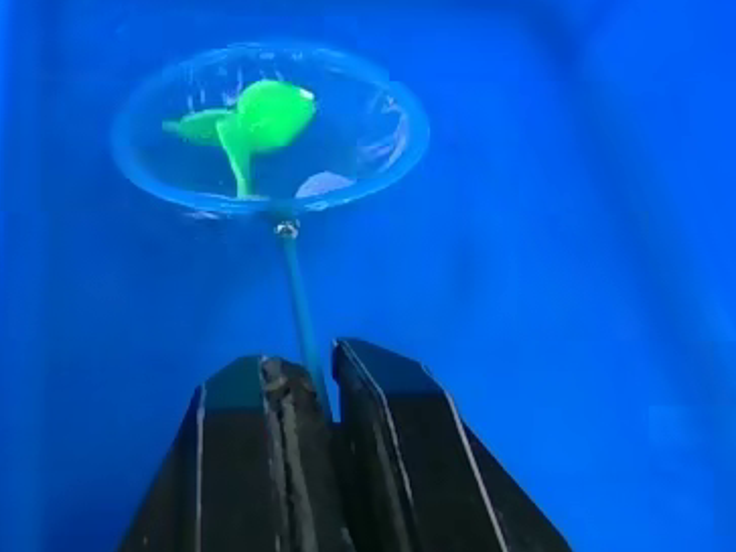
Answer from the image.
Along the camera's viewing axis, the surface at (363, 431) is 7.3 centimetres out.
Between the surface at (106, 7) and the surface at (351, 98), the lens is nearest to the surface at (351, 98).
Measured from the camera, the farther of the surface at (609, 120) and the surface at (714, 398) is the surface at (609, 120).
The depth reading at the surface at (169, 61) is 22.7 centimetres.
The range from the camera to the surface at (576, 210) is 23.9 centimetres.
